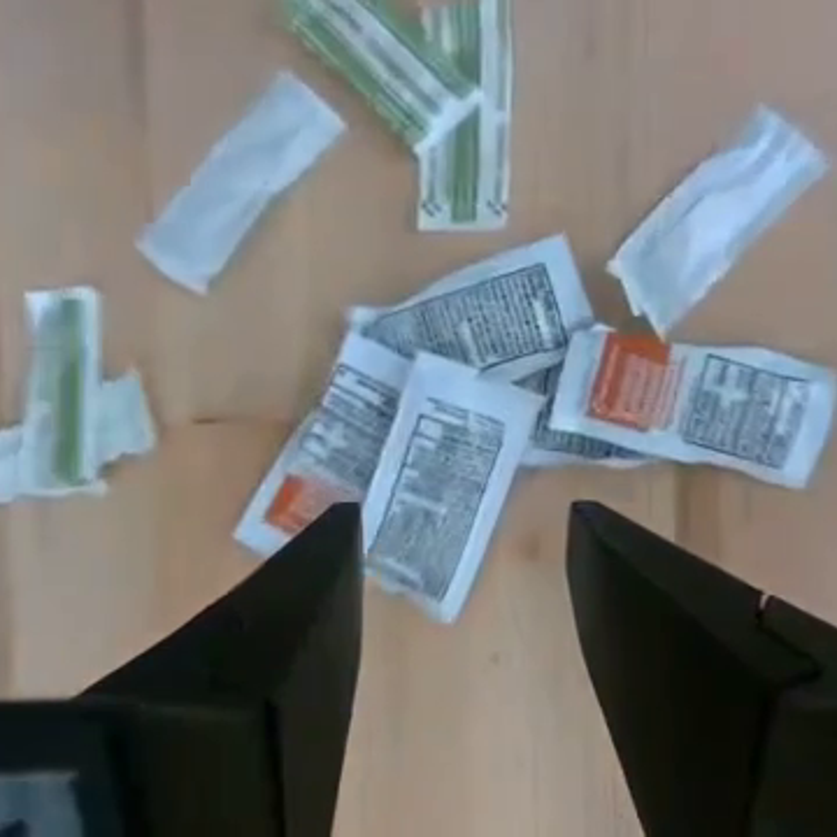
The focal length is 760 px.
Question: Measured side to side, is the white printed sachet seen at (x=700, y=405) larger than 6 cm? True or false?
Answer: false

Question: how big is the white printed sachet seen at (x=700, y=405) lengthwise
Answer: 6.3 cm

